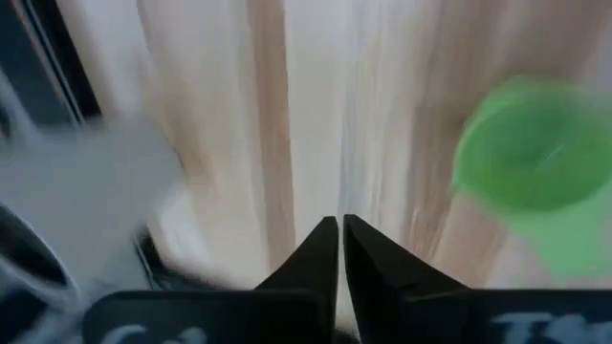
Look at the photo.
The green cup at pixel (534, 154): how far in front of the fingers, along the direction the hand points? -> Close to 9 cm.
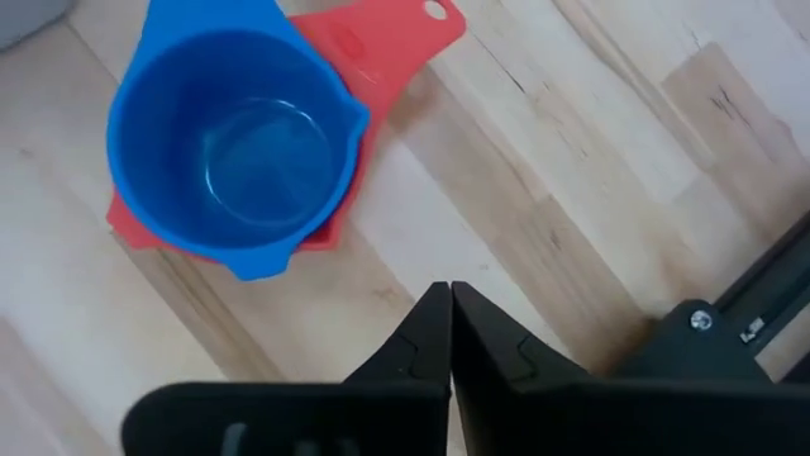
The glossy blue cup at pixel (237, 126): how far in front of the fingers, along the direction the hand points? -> Close to 9 cm.
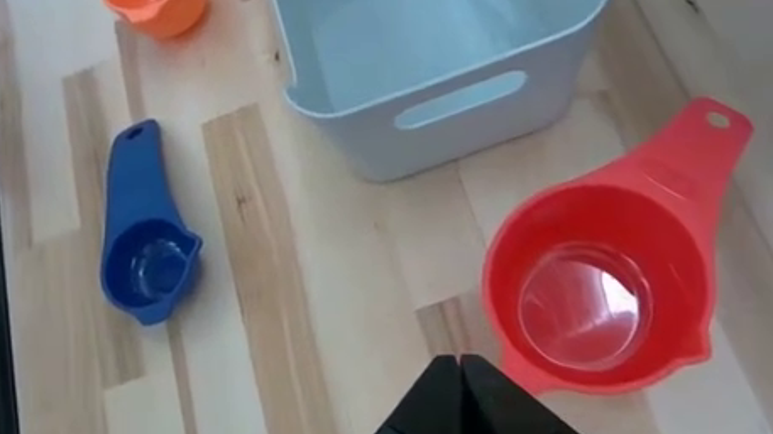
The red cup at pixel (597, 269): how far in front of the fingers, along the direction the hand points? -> Close to 15 cm.
